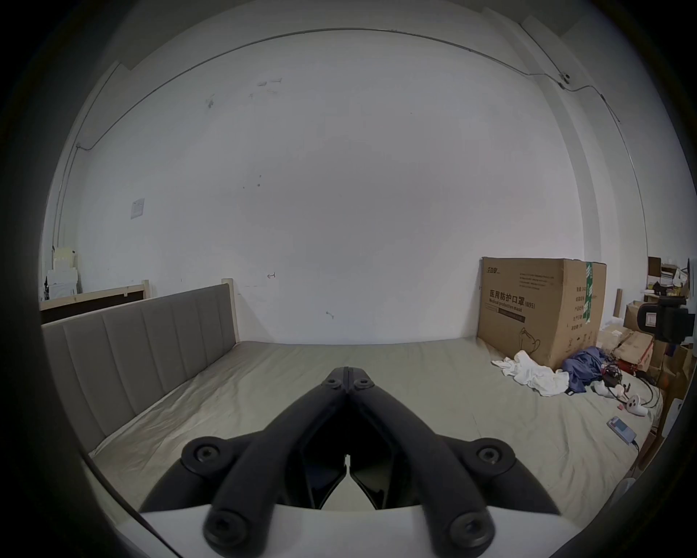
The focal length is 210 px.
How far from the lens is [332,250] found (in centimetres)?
109.7

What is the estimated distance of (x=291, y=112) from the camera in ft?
3.337

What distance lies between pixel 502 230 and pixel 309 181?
123.5 centimetres

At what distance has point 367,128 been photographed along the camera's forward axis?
1.027 metres

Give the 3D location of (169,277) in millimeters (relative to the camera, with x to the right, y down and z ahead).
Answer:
(-1293, -14, 1113)

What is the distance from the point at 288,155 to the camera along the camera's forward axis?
1.048 m

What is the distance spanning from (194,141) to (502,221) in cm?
226.5

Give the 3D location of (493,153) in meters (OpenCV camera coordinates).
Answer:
(0.993, -0.873, 1.012)

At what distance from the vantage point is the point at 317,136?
103.6 centimetres

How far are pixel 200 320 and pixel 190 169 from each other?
3.676 feet

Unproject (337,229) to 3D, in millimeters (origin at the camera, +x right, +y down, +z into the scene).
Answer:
(-64, -269, 1087)

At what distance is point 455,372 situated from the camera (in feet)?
2.389

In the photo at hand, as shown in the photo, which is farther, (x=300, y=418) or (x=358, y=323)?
(x=358, y=323)

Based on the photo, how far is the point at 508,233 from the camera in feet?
3.497

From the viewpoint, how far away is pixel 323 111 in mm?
1017

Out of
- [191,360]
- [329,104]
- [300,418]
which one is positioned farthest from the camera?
[329,104]

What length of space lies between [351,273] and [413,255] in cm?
35.4

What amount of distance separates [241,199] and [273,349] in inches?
35.27

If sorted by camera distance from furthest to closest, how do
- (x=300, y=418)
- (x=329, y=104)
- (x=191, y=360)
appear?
1. (x=329, y=104)
2. (x=191, y=360)
3. (x=300, y=418)

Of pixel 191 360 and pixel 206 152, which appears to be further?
pixel 206 152

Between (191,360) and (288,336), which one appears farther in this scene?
(288,336)

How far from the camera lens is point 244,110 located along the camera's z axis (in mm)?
1011

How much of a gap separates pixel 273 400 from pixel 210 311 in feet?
1.841
